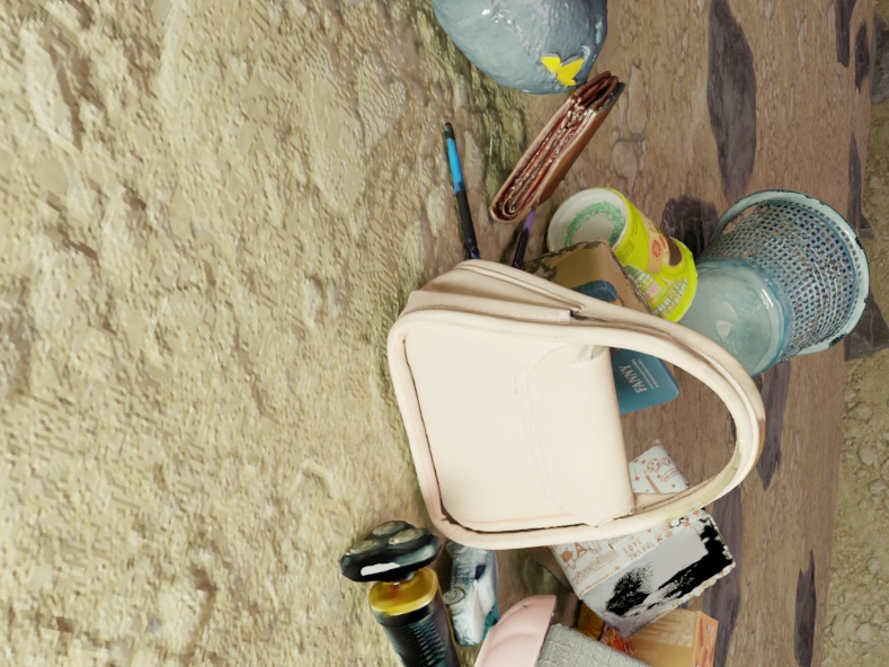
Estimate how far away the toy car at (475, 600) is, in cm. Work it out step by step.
Opposite edges: (468, 546), (473, 647)
True span ≈ 7.2 cm
Span in the image = √((473 − 468)² + (647 − 546)²) = 101 px
Focal length ≈ 1030 px
Distance from the camera = focal length × true span ÷ span in the image = 1030 × 7.2 ÷ 101 = 73.4 cm
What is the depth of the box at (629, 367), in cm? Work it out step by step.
Opposite edges: (559, 249), (663, 404)
True span ≈ 15.8 cm
Span in the image = √((663 − 559)² + (404 − 249)²) = 187 px
Distance from the camera = focal length × true span ÷ span in the image = 1030 × 15.8 ÷ 187 = 87.0 cm
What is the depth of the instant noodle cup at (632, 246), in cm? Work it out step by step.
Opposite edges: (559, 205), (697, 288)
True span ≈ 14.4 cm
Span in the image = √((697 − 559)² + (288 − 205)²) = 161 px
Distance from the camera = focal length × true span ÷ span in the image = 1030 × 14.4 ÷ 161 = 92.1 cm
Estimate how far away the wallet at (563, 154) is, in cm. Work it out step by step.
Opposite edges: (610, 72), (503, 222)
True span ≈ 14.4 cm
Span in the image = √((610 − 503)² + (222 − 72)²) = 184 px
Distance from the camera = focal length × true span ÷ span in the image = 1030 × 14.4 ÷ 184 = 80.6 cm
